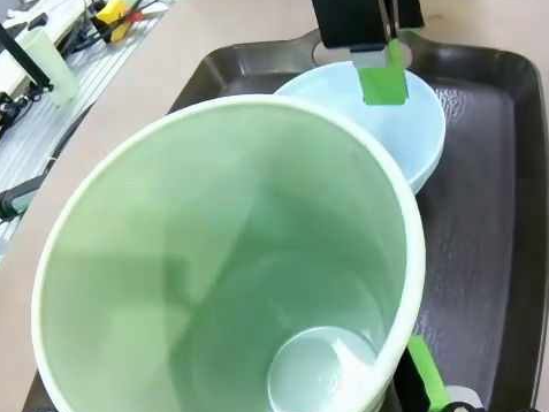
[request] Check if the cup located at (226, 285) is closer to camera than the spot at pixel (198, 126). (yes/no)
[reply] no
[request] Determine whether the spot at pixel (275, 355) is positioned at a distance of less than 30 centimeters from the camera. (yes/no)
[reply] yes
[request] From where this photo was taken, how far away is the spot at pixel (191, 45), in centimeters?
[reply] 44.5
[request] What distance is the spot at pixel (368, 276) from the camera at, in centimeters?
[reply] 13.8
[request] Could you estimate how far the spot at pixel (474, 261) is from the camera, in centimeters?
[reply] 22.0
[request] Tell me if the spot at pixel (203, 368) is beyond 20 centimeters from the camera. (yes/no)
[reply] no
